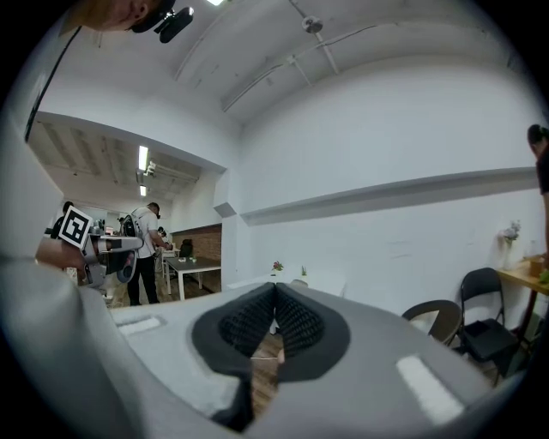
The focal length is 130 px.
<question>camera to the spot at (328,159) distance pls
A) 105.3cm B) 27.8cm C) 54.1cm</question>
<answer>A</answer>
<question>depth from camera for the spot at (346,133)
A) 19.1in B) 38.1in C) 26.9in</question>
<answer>B</answer>
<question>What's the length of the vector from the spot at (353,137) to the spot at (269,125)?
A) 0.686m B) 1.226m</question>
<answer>B</answer>
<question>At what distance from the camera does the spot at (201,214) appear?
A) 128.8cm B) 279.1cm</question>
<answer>B</answer>
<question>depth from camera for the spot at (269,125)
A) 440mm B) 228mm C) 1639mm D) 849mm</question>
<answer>C</answer>
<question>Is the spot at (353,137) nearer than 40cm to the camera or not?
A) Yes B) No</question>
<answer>B</answer>
